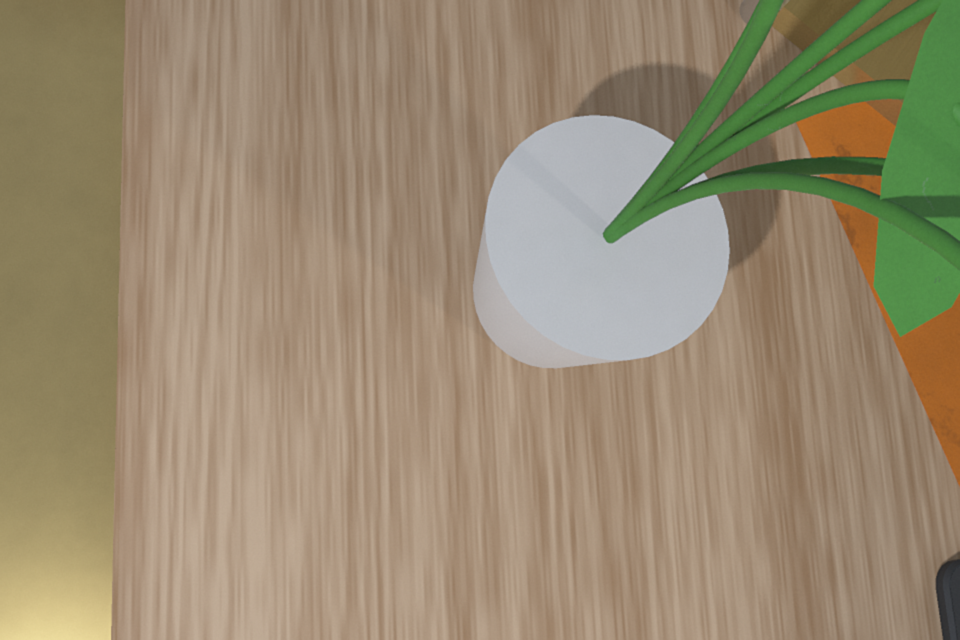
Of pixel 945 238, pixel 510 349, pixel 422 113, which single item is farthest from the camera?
pixel 422 113

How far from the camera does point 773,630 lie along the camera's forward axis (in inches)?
17.09

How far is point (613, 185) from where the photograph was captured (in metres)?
0.381

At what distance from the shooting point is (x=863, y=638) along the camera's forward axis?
1.447ft

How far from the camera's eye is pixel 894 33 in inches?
9.84

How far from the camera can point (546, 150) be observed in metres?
0.379

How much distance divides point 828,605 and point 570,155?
0.197 m

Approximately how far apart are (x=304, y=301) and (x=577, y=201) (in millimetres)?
109

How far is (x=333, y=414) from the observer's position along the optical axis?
1.369 feet

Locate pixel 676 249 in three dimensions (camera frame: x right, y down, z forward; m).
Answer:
(0.063, -0.023, 0.381)

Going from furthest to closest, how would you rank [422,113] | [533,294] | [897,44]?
[897,44] > [422,113] > [533,294]

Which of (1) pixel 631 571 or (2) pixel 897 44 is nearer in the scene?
(1) pixel 631 571

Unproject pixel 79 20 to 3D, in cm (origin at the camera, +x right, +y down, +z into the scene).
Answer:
(-44.7, -33.4, 133.0)

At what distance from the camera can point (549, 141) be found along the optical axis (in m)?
0.380

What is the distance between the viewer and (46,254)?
1.261 meters

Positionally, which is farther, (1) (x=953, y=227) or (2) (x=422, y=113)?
(2) (x=422, y=113)

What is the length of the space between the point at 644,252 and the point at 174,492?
0.175m

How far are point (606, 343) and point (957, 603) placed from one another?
0.609ft

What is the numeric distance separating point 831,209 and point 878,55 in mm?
67

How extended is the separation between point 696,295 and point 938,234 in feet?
0.559

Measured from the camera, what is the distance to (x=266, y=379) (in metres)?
0.415

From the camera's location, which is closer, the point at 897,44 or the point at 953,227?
the point at 953,227

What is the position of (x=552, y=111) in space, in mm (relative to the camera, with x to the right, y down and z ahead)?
(28, -81, 464)
